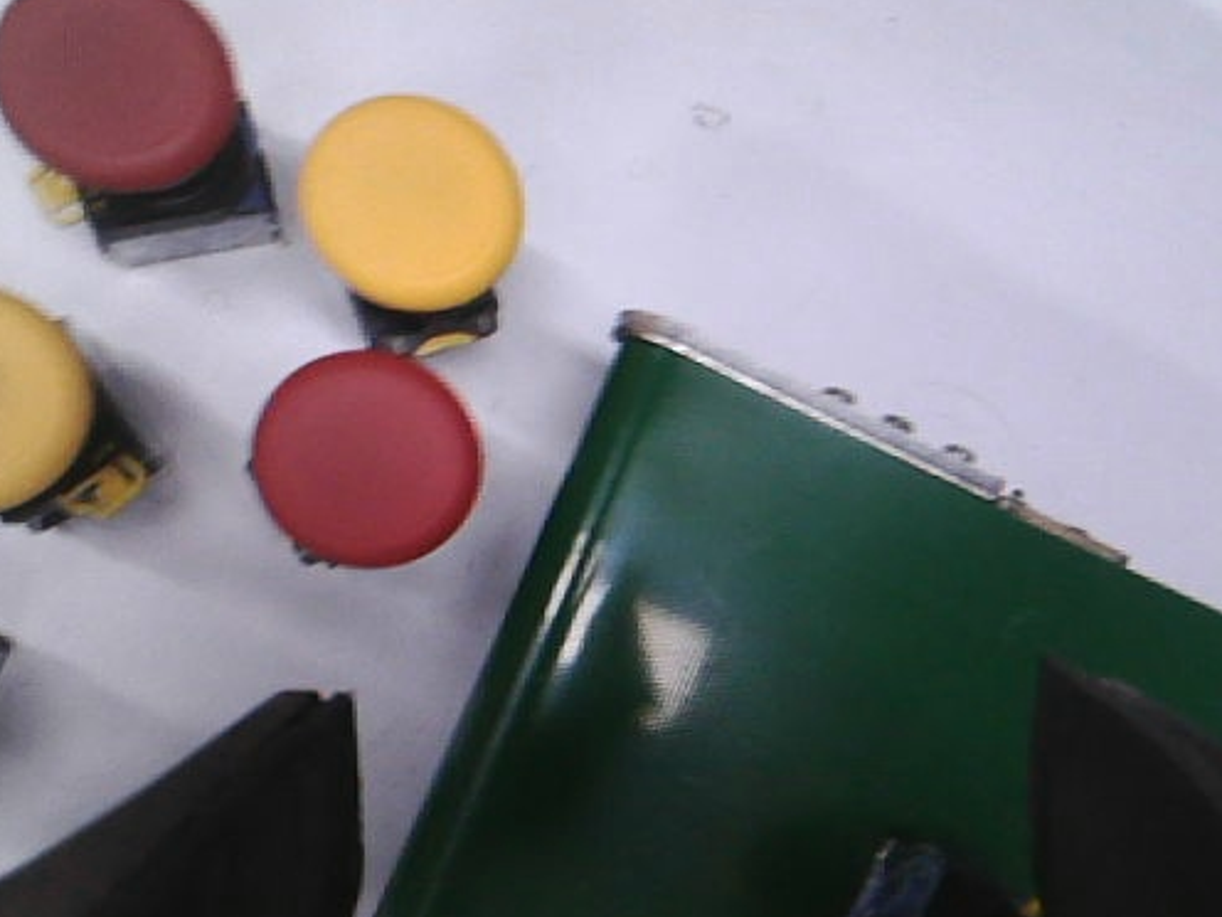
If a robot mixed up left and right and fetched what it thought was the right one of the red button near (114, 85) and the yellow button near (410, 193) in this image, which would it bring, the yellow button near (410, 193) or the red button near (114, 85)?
the red button

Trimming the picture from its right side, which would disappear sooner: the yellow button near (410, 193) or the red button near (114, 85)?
the yellow button

